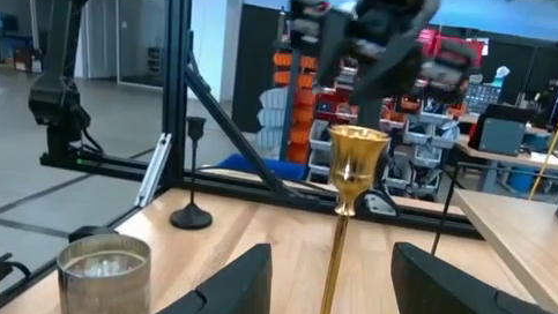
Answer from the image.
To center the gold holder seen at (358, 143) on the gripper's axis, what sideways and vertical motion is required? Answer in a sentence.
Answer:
To aim the arm at the gold holder, jog it 2 cm to the right and 1 cm up.
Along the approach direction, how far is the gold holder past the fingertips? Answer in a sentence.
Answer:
Moving straight along its axis, the tool tip reaches the level of the gold holder after 9 cm.
